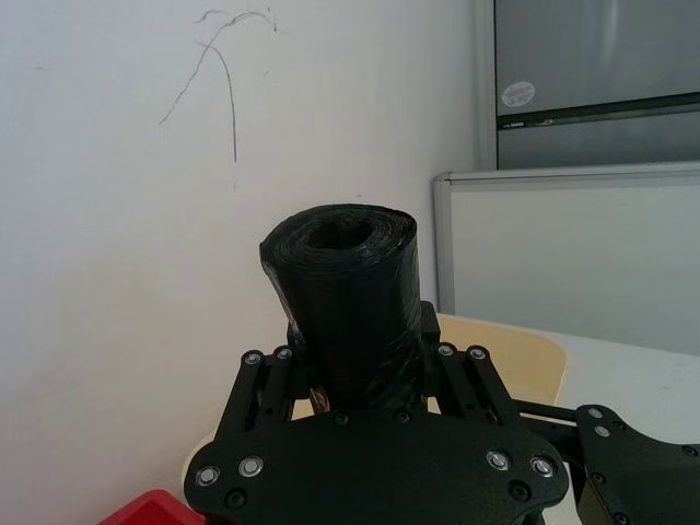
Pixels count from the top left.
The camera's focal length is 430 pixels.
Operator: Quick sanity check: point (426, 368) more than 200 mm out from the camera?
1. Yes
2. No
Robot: 2
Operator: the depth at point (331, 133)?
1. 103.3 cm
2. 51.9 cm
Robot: 2
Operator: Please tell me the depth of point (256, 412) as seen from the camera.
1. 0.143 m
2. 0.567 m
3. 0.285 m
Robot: 1
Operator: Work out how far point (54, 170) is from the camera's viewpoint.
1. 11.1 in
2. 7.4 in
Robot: 1
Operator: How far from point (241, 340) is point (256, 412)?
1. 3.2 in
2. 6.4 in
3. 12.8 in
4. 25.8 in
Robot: 3
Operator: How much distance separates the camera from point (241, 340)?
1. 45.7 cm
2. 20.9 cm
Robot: 1
